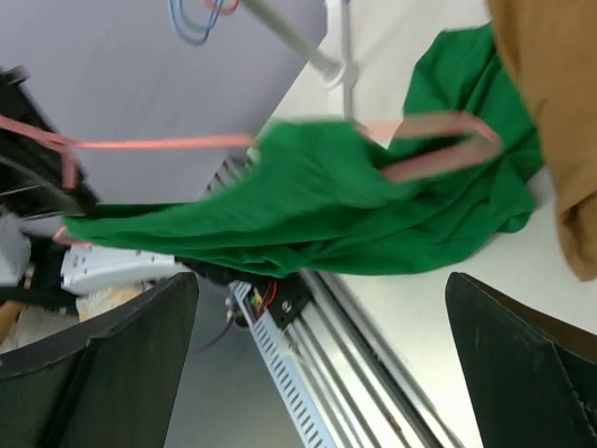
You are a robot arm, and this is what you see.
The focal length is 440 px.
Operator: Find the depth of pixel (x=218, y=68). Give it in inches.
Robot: Looks like 31.1 inches.
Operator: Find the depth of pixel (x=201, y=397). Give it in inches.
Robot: Looks like 27.5 inches.
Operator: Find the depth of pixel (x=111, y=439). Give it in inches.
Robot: Looks like 3.6 inches.
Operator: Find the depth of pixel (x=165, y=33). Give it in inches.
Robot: Looks like 28.4 inches.
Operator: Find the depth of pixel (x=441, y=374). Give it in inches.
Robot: Looks like 16.9 inches.
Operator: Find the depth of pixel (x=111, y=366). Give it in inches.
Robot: Looks like 3.6 inches.
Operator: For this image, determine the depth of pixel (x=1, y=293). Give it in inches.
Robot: About 23.5 inches from the camera.
